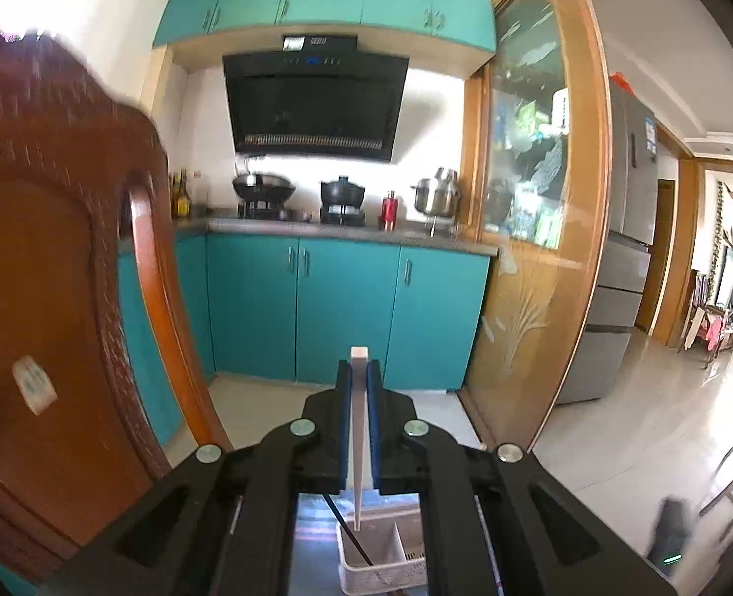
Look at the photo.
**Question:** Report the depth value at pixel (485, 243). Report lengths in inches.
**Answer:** 53.9 in, roughly.

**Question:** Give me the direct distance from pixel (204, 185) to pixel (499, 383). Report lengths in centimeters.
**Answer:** The distance is about 185.0 cm.

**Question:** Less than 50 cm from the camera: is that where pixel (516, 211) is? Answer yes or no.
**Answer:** No.

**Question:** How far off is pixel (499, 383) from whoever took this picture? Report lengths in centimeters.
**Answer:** I'd estimate 113.9 cm.

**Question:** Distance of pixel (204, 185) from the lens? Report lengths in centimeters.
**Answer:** Depth: 151.1 cm.

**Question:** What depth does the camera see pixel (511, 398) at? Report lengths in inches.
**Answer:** Depth: 40.3 in.

